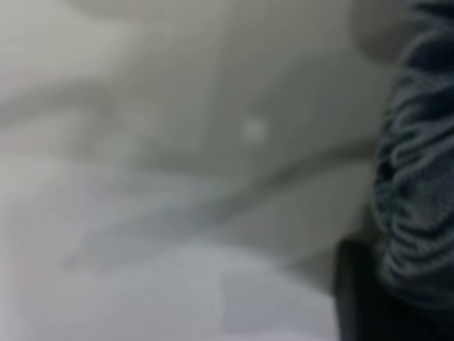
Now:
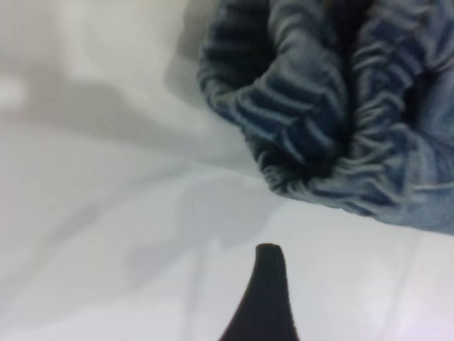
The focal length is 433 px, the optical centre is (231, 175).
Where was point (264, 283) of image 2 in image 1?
on the gripper
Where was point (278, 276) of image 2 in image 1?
on the gripper
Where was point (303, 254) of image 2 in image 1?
out of view
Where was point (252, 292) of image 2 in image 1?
on the gripper
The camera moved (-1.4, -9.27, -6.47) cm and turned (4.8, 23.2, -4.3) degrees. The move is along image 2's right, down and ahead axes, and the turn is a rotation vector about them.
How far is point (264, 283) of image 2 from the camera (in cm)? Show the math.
Match in image 1: it moves with the camera, so can't triangulate
Depth ≈ 10.3 cm
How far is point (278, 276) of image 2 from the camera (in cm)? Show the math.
Match in image 1: it moves with the camera, so can't triangulate
Depth ≈ 10.7 cm
